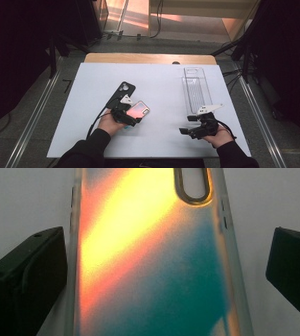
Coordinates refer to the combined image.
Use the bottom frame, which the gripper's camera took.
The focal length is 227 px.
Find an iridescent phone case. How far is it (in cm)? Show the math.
Position in the image: (152, 261)
Opposite edges: (70, 246), (236, 246)
Size in pixels = 236 - 70 = 166 px
True size: about 8.0 cm
Depth = focal length * true size / size in pixels = 227 * 8.0 / 166 = 10.9 cm
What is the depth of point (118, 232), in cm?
10.7
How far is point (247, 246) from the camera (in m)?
0.11
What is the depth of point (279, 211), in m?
0.12
